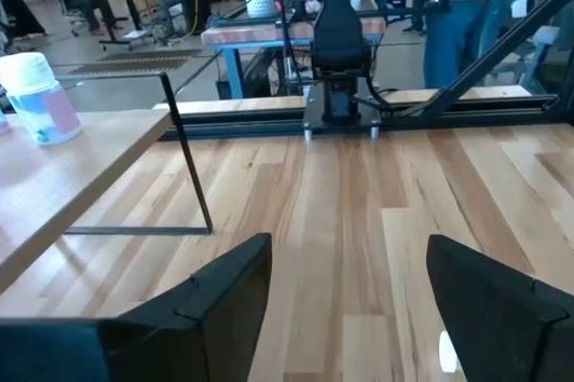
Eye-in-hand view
Input: I need to line up with the white cap at pixel column 22, row 69. How far sideways? Use cm. Answer in a sentence.
Output: I'd say 23 cm to the left.
Input: How far is the white cap at pixel column 22, row 69 in front of your fingers, counting only the gripper's forward direction? Use cm. Tell me briefly.
Output: 17 cm along the approach axis.
